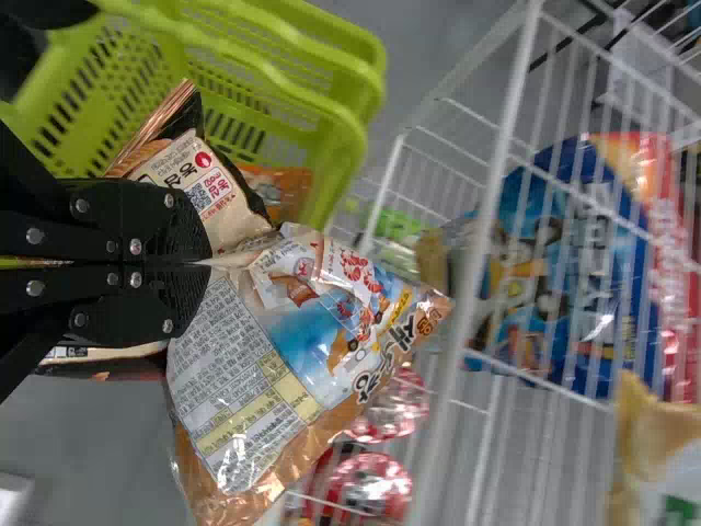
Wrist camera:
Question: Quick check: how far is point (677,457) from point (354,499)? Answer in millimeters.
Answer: ~380 mm

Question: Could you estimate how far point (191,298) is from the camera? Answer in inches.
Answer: Point (191,298) sits about 6.2 in away.

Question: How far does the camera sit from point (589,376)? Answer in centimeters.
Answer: Its depth is about 40.3 cm.

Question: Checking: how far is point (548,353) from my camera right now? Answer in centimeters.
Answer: 43.0 cm.

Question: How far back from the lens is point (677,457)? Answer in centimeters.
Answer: It's about 26.8 cm away.

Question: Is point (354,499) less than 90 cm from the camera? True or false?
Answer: True

